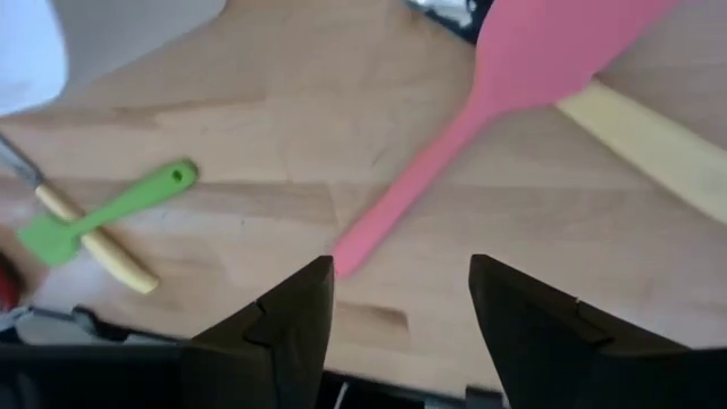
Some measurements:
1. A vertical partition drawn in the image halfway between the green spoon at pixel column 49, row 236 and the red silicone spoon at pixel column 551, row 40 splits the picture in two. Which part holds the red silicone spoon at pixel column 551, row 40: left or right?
right
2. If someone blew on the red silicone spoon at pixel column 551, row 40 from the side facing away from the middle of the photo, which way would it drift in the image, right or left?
left
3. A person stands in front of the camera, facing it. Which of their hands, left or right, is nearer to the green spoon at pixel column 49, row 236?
right
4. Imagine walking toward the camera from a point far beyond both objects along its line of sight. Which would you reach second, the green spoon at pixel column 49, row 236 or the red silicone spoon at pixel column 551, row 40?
the red silicone spoon
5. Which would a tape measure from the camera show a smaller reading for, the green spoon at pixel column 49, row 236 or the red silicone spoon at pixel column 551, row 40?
the red silicone spoon
